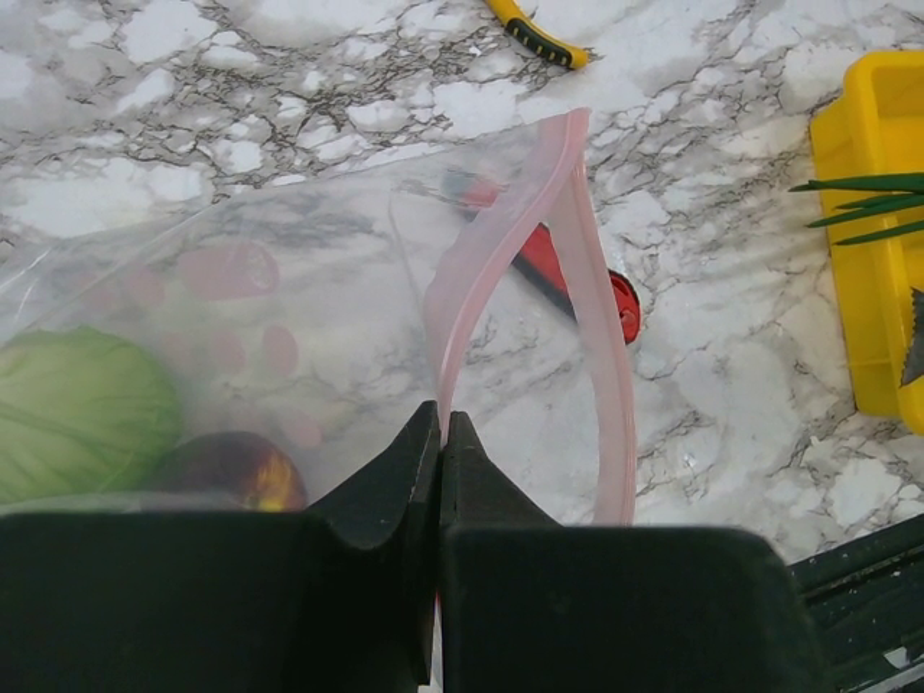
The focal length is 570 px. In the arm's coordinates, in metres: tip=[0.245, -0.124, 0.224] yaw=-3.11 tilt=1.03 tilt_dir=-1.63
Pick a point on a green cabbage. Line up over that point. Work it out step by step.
Green cabbage: pixel (88, 403)
Going straight down, the gripper lands at: (407, 434)
Error right in the image: about -0.154 m
Error up in the image: about 0.014 m
Image right, in the arm's axes = (cos(yaw), sin(yaw)) = (cos(-3.11), sin(-3.11)) = (-1.000, -0.032)
Image up, in the arm's axes = (-sin(yaw), cos(yaw)) = (0.032, -1.000)
Move = error right * image right + error up * image up = -0.154 * (-1.000, -0.032) + 0.014 * (0.032, -1.000) = (0.154, -0.009) m
New position = tip + move = (0.245, -0.124) + (0.154, -0.009) = (0.399, -0.133) m
Length of the move = sqrt(0.154^2 + (-0.009)^2) = 0.154 m
Lined up already (within 0.02 m)? 0.154 >= 0.02, so no
